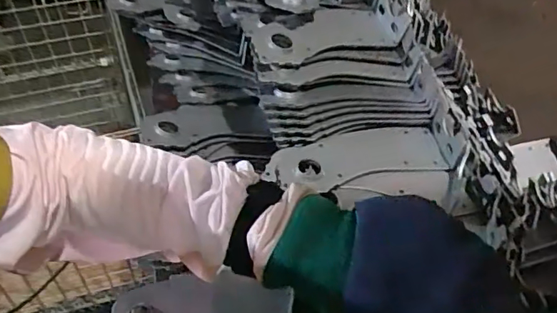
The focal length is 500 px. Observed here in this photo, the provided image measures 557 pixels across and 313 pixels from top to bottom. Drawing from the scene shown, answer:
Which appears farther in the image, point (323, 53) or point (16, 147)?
point (323, 53)

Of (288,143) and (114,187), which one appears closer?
(114,187)

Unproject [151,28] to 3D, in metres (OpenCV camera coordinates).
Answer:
(-0.177, -0.178, 0.694)

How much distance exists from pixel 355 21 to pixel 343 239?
0.313m

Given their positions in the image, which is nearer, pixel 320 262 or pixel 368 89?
pixel 320 262

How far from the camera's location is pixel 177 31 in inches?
27.20

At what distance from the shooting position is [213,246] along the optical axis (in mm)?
321

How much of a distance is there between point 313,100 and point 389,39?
0.126 metres

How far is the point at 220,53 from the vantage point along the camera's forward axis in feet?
2.272

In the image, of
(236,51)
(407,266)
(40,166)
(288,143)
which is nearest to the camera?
(407,266)

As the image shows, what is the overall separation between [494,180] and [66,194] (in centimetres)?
35.9

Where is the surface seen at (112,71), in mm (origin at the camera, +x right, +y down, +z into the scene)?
(-452, -232, 1359)

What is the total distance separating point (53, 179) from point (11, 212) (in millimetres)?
33

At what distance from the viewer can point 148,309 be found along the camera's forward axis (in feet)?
1.561

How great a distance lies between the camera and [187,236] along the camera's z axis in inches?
13.04

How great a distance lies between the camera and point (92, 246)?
15.53 inches

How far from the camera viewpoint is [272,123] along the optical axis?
18.60 inches

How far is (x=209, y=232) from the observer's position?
0.319 metres

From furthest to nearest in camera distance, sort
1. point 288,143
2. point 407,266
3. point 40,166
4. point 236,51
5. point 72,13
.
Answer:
point 72,13 > point 236,51 > point 288,143 > point 40,166 > point 407,266

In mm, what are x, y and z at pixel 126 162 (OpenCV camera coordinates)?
(-107, 4, 351)

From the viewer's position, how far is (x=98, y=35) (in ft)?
4.181

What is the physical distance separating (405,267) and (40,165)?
0.795 feet

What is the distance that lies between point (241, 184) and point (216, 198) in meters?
0.020
